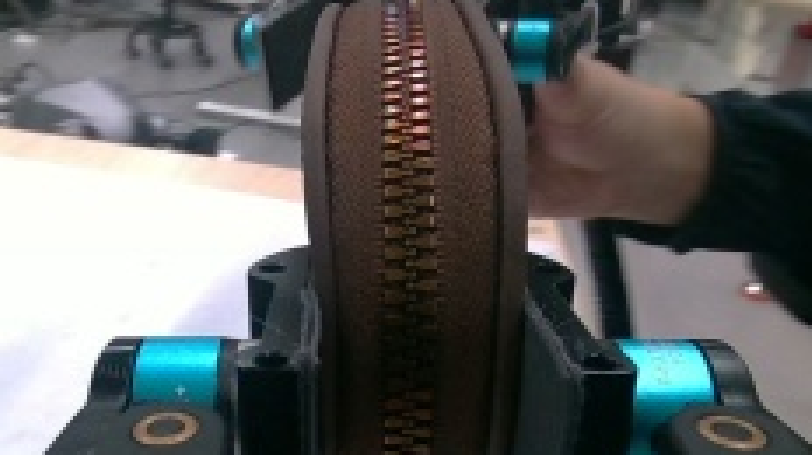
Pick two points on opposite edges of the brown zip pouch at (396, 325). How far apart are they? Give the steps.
Real size ≈ 2.3 cm
Edge pixels: (320, 325), (519, 325)
Apparent size = 519 - 320 = 199 px
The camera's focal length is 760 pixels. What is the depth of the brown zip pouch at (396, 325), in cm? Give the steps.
Depth = focal length × real size / apparent size = 760 × 2.3 / 199 = 8.8 cm
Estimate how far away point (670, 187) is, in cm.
31.5
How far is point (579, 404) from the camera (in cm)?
7.5
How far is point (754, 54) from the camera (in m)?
3.074
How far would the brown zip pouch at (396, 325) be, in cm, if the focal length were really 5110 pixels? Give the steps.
Depth = focal length × real size / apparent size = 5110 × 2.3 / 199 = 59.1 cm
